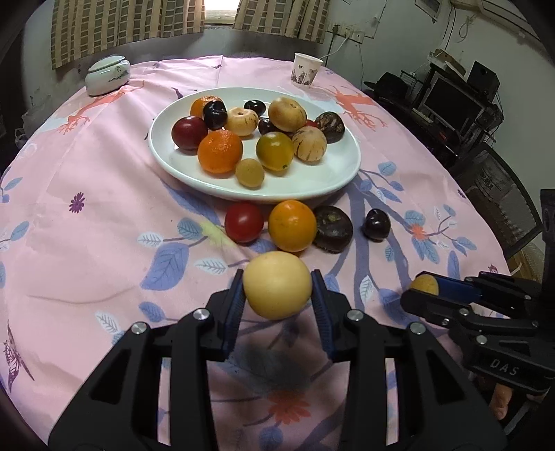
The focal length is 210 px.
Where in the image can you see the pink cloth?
(87,243)

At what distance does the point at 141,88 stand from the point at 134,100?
99 millimetres

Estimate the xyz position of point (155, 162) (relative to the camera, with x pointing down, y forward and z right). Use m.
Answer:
(-0.064, 0.203, -0.135)

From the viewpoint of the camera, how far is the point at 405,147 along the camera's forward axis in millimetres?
338

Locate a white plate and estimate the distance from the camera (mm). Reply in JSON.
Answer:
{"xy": [312, 180], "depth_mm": 225}

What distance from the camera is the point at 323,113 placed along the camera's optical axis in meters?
0.274

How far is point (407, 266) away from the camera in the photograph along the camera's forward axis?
186 mm

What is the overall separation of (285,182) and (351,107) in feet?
1.058

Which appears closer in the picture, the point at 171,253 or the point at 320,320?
the point at 320,320

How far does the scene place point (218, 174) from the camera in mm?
204

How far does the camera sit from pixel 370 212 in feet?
0.651

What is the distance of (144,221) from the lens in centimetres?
16.1

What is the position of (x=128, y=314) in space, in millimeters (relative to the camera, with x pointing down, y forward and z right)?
(66, 112, -104)

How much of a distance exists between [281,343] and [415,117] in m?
1.192

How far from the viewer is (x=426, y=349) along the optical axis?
0.051 meters

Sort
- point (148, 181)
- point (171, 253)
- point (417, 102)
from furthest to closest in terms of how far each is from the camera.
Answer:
point (417, 102)
point (148, 181)
point (171, 253)

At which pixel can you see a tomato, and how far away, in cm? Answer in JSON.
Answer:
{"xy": [244, 222], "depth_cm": 15.6}

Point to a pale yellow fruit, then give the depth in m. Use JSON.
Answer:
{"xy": [276, 284], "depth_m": 0.097}

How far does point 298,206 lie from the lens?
0.154 meters

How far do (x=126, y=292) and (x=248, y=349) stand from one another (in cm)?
9.6

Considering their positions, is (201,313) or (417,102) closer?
(201,313)
